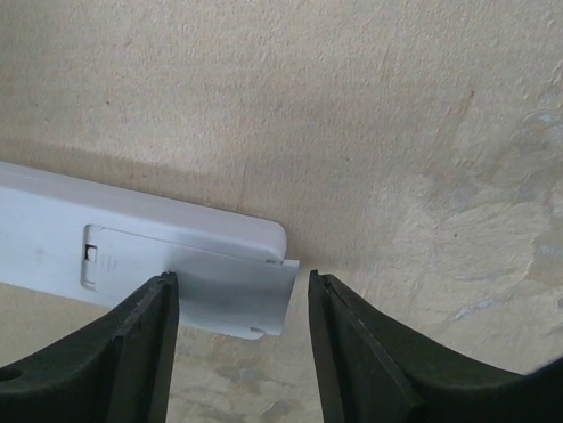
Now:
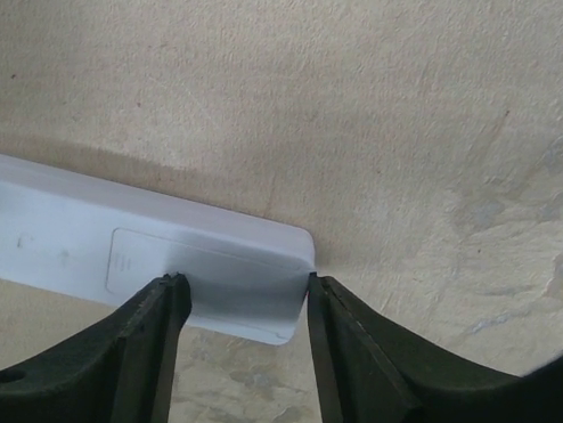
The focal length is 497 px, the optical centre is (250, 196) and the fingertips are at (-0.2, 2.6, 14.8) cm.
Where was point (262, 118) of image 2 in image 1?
[228, 110]
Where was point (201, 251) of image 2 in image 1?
[175, 247]
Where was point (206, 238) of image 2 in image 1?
[181, 234]
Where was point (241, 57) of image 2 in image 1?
[203, 51]
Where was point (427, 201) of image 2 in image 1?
[399, 186]
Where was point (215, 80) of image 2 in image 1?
[180, 75]
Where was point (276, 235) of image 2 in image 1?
[248, 228]
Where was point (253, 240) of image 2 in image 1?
[227, 234]
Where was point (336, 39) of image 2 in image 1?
[295, 28]
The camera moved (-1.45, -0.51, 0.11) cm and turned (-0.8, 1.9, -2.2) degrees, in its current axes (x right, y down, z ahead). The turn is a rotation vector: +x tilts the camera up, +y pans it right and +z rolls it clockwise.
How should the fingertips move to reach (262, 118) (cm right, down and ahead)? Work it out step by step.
Same point in image 1: (228, 110)
Lens distortion: small
Corrected for the turn = (228, 110) rotated by (0.8, -1.9, 2.2) degrees = (215, 102)
Shift in x = 215 - 262 = -47 px
Pixels from centre = 215 - 250 = -35 px
Depth = (focal length × move right - pixels from centre × move ahead) / shift = (497 × (-1.45) - (-35) × 0.11) / (-47) = (-720.65 - (-3.85)) / (-47) = -716.8 / (-47) = 15.3 cm
Right of the camera = (x - centre x) × depth / focal length = (262 - 250) × 15.3 / 497 = 0.4 cm
Down from the camera = (y - centre y) × depth / focal length = (118 - 196) × 15.3 / 497 = -2.4 cm
Offset = (right, down, depth) - fingertips = (0.4, -2.4, 15.3) - (-0.2, 2.6, 14.8) = (0.6, -5.0, 0.5) cm
Would the fingertips close on that exact spot? no
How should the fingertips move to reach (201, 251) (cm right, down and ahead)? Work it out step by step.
Same point in image 1: (175, 247)
Lens distortion: small
Corrected for the turn = (175, 247) rotated by (0.8, -1.9, 2.2) degrees = (156, 237)
Shift in x = 156 - 201 = -45 px
Pixels from centre = 156 - 250 = -94 px
Depth = (focal length × move right - pixels from centre × move ahead) / shift = (497 × (-1.45) - (-94) × 0.11) / (-45) = (-720.65 - (-10.34)) / (-45) = -710.31 / (-45) = 15.8 cm
Right of the camera = (x - centre x) × depth / focal length = (201 - 250) × 15.8 / 497 = -1.6 cm
Down from the camera = (y - centre y) × depth / focal length = (251 - 196) × 15.8 / 497 = 1.7 cm
Offset = (right, down, depth) - fingertips = (-1.6, 1.7, 15.8) - (-0.2, 2.6, 14.8) = (-1.4, -0.9, 1.0) cm
Would the fingertips close on that exact spot? maybe
